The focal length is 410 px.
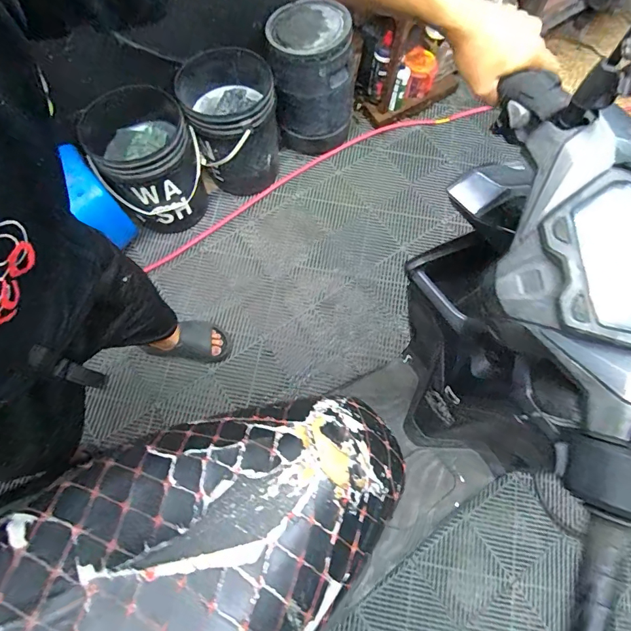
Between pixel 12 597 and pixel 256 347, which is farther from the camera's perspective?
pixel 256 347

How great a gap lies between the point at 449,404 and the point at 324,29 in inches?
47.30

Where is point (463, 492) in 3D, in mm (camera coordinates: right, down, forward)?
(348, 418, 967)

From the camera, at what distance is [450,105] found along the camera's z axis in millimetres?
1674

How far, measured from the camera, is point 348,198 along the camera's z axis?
155.5 centimetres

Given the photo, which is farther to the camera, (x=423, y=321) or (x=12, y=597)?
(x=423, y=321)

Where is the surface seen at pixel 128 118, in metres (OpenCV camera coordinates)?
(-0.589, -0.620, 1.292)

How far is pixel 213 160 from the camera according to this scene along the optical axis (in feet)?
4.509

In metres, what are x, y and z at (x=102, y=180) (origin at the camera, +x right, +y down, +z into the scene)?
(-0.635, -0.403, 1.220)

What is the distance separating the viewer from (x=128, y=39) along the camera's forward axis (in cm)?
113.3

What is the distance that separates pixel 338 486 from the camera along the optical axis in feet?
1.730

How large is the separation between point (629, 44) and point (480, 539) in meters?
1.244

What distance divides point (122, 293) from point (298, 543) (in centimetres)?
44.3

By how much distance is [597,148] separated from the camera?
0.386 metres

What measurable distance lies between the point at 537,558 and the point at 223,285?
1.266m

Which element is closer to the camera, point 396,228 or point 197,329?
point 197,329

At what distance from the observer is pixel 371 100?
5.281ft

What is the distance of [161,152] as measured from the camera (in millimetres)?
1238

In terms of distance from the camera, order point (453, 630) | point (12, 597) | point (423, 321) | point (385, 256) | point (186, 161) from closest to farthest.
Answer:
point (12, 597), point (423, 321), point (453, 630), point (186, 161), point (385, 256)

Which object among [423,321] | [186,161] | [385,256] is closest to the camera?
[423,321]

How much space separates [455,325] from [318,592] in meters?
0.451

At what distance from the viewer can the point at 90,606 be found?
0.440 metres

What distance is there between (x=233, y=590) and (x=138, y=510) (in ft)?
0.485
